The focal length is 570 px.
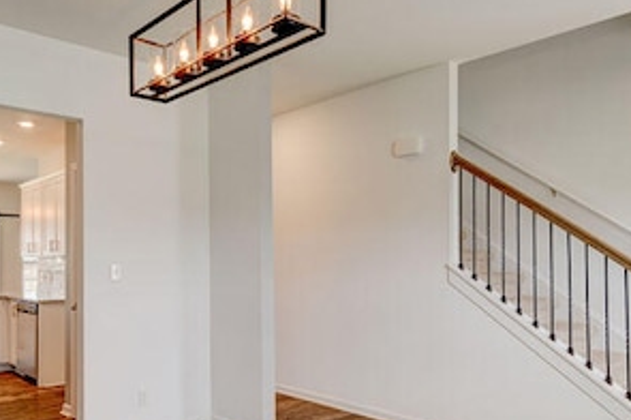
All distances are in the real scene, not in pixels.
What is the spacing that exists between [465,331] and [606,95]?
2.07 metres

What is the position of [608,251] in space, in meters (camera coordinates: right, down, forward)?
(1.65, 0.27, 3.67)

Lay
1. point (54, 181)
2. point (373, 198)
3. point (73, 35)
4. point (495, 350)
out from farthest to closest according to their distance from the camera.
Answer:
point (54, 181) → point (373, 198) → point (495, 350) → point (73, 35)

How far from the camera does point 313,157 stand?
210 inches

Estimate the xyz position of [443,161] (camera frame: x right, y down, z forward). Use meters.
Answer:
(0.89, -0.33, 4.45)

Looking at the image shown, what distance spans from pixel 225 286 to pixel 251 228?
504mm

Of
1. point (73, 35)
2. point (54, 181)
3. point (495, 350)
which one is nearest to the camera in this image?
point (73, 35)

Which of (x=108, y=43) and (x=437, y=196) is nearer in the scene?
(x=108, y=43)

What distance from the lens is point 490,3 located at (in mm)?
3538

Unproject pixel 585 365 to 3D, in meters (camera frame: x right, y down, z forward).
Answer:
(1.58, 0.96, 3.72)

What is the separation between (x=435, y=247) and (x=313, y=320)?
1349 mm

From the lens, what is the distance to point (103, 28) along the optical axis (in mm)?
3389

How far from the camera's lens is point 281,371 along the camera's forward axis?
17.6ft

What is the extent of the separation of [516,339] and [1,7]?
3.78 metres

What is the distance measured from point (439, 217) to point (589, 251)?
3.77ft

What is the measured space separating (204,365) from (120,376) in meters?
0.72

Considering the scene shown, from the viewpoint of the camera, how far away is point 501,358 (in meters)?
4.03

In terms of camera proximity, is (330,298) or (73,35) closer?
(73,35)

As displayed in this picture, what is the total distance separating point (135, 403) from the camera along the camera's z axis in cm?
371

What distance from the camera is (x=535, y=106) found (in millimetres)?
5097

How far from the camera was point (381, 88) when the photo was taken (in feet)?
15.9

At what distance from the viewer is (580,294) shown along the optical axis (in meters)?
4.81

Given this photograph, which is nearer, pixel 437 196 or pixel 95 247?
pixel 95 247
